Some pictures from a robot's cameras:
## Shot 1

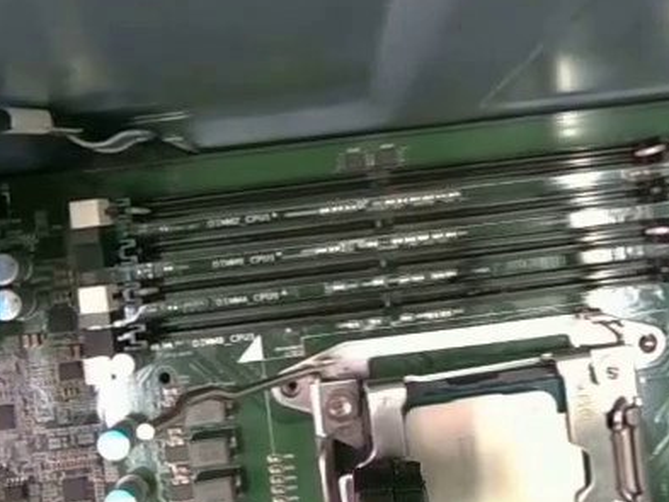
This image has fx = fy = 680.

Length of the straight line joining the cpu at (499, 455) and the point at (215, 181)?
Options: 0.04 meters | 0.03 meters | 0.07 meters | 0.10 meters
0.10 meters

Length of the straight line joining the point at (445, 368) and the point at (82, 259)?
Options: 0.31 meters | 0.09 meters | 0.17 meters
0.09 meters

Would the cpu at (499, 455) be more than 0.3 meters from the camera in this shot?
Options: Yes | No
No

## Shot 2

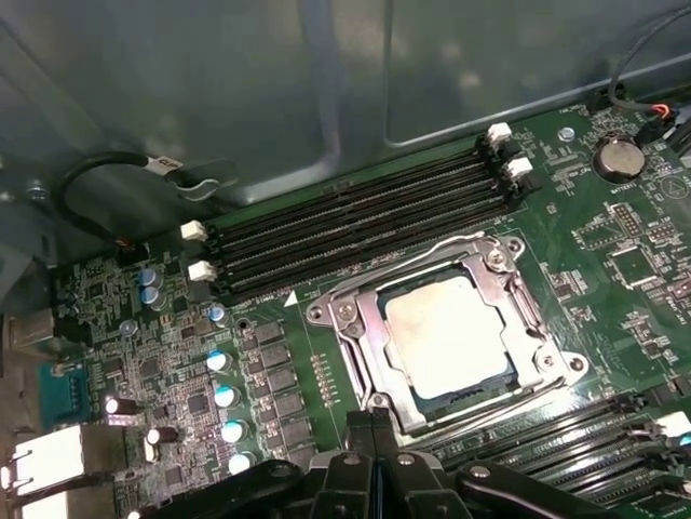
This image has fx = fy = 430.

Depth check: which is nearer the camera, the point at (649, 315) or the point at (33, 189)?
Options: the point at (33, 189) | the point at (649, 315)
the point at (33, 189)

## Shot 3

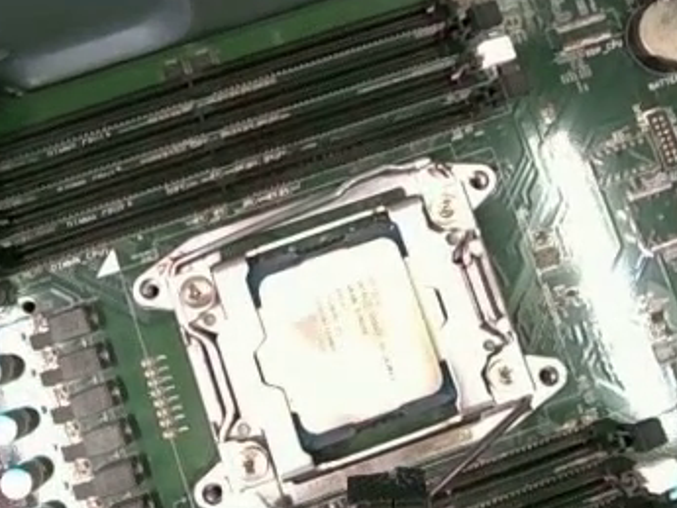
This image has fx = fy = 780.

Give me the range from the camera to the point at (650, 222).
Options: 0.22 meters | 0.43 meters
0.22 meters

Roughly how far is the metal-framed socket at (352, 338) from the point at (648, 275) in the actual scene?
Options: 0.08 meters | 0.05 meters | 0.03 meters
0.08 meters

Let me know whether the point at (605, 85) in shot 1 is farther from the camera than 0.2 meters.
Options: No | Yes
No

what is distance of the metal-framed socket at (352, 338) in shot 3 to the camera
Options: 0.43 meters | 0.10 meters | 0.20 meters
0.20 meters

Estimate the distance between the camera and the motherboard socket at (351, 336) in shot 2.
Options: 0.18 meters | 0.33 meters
0.18 meters

